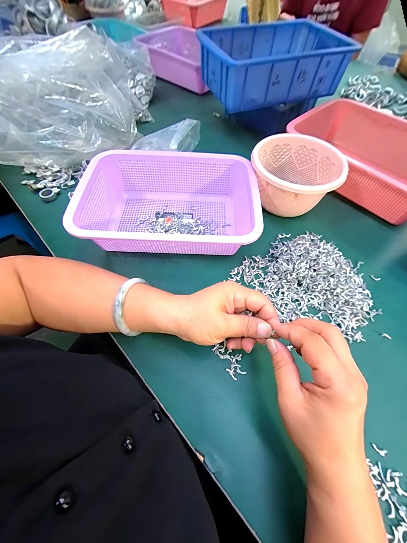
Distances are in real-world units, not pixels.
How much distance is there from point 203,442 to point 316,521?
10.8cm

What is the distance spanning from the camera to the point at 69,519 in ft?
0.411

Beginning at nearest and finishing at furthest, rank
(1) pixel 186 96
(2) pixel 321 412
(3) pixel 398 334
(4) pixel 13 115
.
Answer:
1. (2) pixel 321 412
2. (3) pixel 398 334
3. (4) pixel 13 115
4. (1) pixel 186 96

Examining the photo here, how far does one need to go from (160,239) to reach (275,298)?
7.17 inches

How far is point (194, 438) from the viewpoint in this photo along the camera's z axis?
231 mm

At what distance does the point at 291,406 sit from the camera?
17.5 centimetres

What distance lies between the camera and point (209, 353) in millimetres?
275

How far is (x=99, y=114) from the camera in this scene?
1.397 ft

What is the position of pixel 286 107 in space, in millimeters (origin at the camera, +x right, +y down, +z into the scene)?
(186, -369, 490)

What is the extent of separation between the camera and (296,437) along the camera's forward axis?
169mm

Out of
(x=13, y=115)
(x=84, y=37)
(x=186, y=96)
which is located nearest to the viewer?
(x=84, y=37)

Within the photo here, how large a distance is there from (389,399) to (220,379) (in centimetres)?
19.6

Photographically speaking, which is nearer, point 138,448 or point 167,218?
point 138,448

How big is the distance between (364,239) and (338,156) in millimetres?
149

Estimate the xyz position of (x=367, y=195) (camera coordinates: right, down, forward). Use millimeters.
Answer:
(292, -135, 390)

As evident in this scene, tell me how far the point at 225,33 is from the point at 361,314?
0.667 meters

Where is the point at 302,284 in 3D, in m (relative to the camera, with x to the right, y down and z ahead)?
(0.146, 0.019, 0.322)

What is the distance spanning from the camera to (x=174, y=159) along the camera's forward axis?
0.377 meters

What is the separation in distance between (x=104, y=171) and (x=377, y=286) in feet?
1.568

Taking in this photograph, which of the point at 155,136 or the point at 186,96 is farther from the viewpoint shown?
the point at 186,96

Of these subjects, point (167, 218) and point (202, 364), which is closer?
point (202, 364)

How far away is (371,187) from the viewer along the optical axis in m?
0.375

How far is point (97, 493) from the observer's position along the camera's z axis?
5.50 inches
